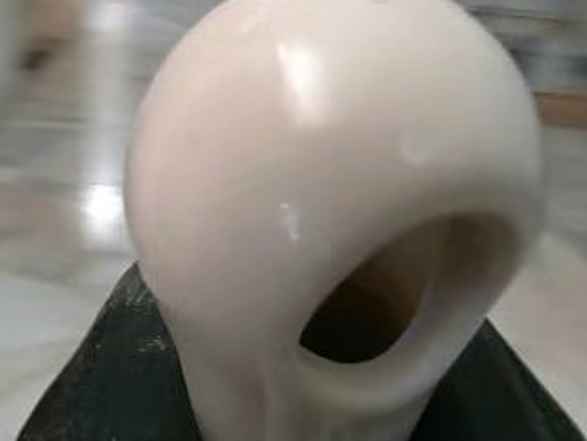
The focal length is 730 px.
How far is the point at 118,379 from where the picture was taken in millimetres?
67

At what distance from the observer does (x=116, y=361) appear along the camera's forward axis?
6.9 centimetres

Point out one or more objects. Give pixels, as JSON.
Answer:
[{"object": "broom handle", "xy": [331, 143]}]

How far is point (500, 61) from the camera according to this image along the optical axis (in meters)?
0.08

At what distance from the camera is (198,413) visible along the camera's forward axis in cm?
6.3
